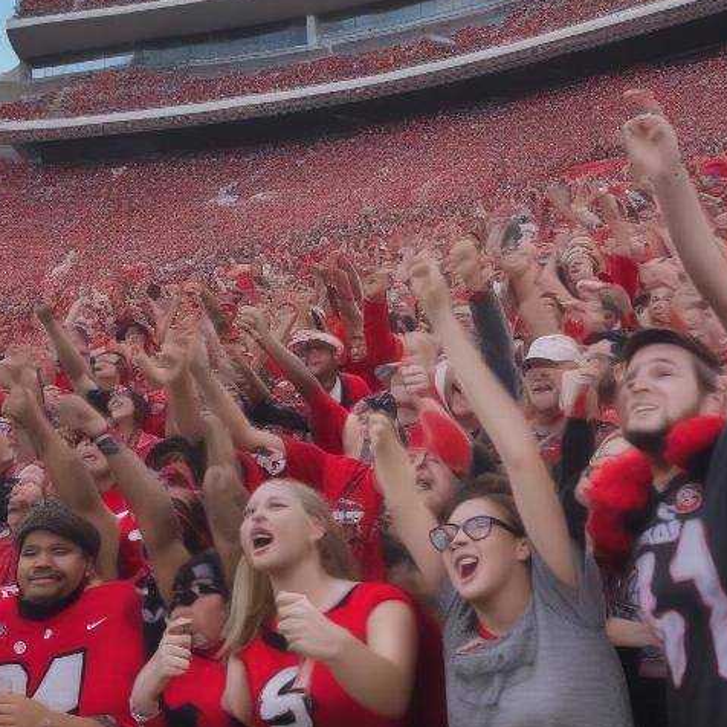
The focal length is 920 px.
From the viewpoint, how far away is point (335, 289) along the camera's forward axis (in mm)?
5140

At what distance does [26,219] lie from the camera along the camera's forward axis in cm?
2311

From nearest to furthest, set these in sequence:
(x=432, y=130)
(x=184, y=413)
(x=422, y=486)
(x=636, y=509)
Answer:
(x=636, y=509)
(x=422, y=486)
(x=184, y=413)
(x=432, y=130)

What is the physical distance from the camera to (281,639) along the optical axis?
7.01 feet

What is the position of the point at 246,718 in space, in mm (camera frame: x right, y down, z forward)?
(-259, 790, 2083)

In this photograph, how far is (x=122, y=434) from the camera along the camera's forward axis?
402 cm

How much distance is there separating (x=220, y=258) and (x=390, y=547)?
48.6ft

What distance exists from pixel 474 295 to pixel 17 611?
61.3 inches

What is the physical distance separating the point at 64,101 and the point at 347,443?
85.8 ft

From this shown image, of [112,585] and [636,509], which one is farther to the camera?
[112,585]

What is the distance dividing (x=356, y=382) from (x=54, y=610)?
81.4 inches

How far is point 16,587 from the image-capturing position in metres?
2.75

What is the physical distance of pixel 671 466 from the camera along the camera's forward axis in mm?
1846

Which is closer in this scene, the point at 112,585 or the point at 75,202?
the point at 112,585

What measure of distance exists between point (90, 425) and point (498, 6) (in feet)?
79.7

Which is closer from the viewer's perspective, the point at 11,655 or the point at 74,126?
the point at 11,655

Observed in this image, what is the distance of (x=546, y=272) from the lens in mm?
4322

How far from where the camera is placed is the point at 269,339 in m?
3.80

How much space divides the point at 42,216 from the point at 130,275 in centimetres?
787

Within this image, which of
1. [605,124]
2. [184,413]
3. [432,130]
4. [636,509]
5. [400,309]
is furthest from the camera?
[432,130]

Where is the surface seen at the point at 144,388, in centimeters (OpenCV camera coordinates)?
(-127, 15, 542)

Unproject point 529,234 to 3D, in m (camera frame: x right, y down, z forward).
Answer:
(0.88, -0.68, 4.83)

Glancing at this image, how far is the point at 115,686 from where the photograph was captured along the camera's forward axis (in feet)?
8.10
